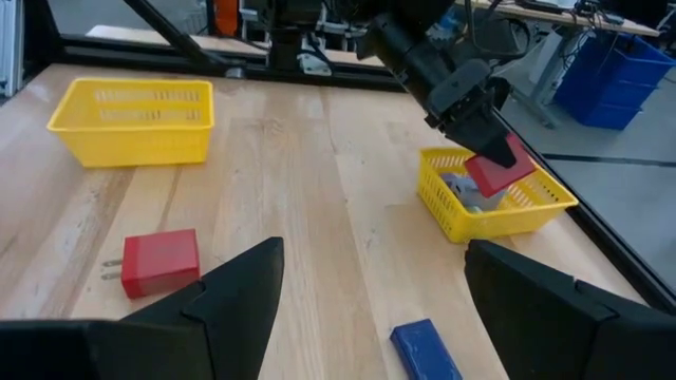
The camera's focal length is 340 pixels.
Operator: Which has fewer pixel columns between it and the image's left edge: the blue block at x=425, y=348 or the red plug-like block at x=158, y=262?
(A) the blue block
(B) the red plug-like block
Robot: (B) the red plug-like block
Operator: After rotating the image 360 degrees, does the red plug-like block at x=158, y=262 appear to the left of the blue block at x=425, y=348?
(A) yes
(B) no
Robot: (A) yes
